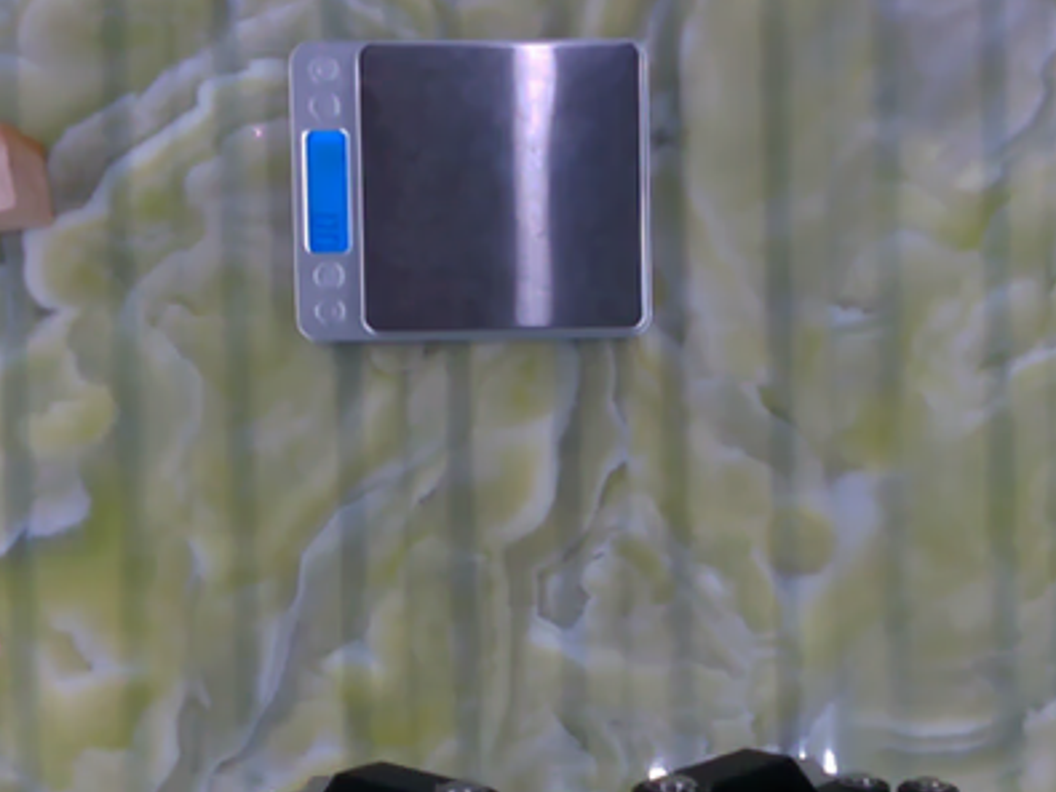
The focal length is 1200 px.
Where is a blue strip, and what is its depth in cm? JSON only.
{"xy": [324, 140], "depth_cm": 43.2}
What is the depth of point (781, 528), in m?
0.45
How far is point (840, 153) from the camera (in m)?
0.45
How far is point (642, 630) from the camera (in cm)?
44.9
